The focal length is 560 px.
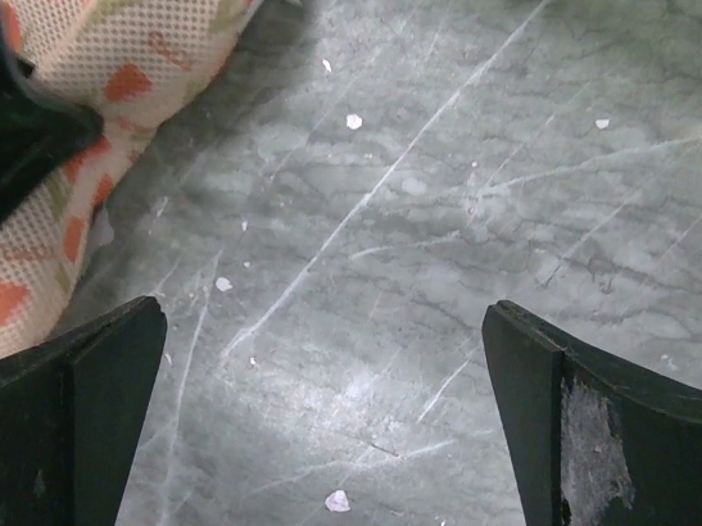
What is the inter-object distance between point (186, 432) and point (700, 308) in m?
0.216

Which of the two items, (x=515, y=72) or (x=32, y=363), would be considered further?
(x=515, y=72)

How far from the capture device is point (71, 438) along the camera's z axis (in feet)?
0.327

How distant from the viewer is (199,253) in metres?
0.262

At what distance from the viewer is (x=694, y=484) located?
6.1 centimetres

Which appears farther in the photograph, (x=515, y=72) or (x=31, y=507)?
(x=515, y=72)

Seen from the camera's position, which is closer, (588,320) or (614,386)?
(614,386)

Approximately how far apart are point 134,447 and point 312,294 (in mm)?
119

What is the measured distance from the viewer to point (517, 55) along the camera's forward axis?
21.4 centimetres

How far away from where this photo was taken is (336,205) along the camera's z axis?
0.238m

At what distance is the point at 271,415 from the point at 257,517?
0.045 metres

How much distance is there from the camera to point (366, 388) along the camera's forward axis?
230mm

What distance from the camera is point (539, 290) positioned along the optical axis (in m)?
0.208

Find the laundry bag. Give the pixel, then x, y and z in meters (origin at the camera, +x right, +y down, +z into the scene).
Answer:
(155,10), at (-0.077, -0.100, 0.214)

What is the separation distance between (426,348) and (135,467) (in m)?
0.156

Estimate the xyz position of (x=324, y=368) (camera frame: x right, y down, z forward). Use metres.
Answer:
(-0.012, 0.044, 0.237)

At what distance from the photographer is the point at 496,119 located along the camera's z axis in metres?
0.216

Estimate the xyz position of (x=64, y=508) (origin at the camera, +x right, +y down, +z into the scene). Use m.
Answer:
(-0.050, 0.043, 0.098)
